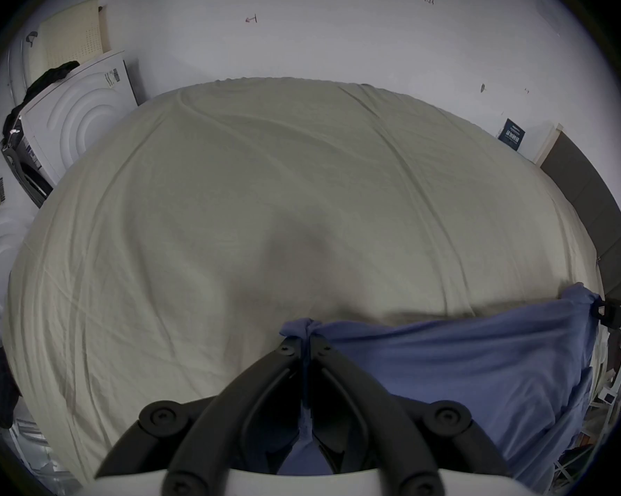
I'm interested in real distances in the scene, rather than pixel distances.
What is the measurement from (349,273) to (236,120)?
0.304m

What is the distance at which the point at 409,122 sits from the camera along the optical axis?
0.341m

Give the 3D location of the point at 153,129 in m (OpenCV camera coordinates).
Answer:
(-0.327, -0.253, 0.280)

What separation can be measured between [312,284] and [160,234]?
150 mm

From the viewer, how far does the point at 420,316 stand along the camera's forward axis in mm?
131

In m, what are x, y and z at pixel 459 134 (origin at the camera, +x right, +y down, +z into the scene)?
(0.396, -0.300, 0.373)

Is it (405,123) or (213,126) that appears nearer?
(213,126)

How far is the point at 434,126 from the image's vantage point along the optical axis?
0.365 meters

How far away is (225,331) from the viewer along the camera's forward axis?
11.9cm

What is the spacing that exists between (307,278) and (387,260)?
0.067 meters

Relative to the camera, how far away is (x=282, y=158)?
21.2 cm

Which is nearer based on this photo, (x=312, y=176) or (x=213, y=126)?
(x=312, y=176)

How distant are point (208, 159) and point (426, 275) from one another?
269 mm

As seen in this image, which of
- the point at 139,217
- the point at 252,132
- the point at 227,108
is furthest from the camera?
the point at 227,108

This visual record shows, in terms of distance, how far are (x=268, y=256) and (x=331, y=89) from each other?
53.3 cm

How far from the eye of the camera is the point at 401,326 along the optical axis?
0.410ft

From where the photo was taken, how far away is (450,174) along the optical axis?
0.783 ft

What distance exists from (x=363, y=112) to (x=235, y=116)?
0.249 m

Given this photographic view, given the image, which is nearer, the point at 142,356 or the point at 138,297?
the point at 142,356

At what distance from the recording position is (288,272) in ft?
0.471

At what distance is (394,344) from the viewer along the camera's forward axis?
122 mm

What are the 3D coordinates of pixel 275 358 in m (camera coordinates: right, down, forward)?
(-0.015, 0.050, 0.079)

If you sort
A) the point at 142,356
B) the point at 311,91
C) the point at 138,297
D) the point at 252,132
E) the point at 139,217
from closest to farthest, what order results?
the point at 142,356, the point at 138,297, the point at 139,217, the point at 252,132, the point at 311,91
